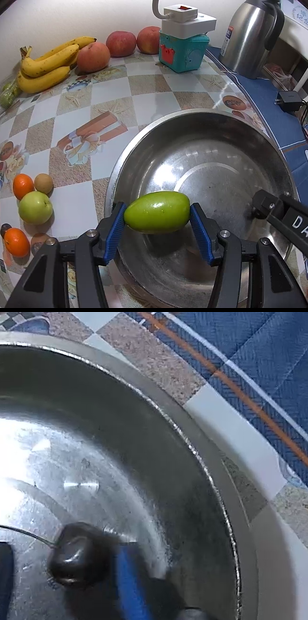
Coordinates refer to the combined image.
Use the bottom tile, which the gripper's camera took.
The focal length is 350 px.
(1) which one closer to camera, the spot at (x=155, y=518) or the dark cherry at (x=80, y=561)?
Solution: The dark cherry at (x=80, y=561).
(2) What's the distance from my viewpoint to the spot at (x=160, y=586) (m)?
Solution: 0.098 meters.
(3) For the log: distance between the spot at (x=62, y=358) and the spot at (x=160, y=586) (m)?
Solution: 0.100 meters.
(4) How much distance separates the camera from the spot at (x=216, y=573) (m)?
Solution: 0.132 meters.
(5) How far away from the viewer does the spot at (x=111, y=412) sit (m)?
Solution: 0.150 meters.
